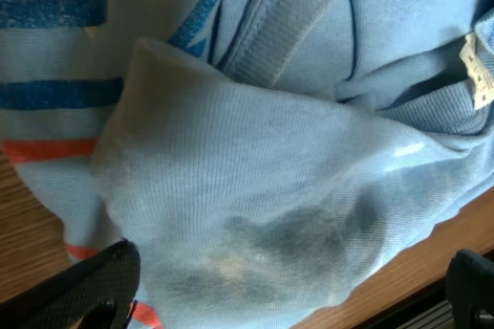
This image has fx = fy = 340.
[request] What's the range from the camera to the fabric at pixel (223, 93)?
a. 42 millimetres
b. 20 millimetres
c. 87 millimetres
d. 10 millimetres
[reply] c
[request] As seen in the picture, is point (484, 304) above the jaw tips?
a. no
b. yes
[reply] a
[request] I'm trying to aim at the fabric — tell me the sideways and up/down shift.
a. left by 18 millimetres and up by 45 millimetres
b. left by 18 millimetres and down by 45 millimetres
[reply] a
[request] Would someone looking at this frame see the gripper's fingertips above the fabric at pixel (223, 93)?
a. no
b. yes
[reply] a
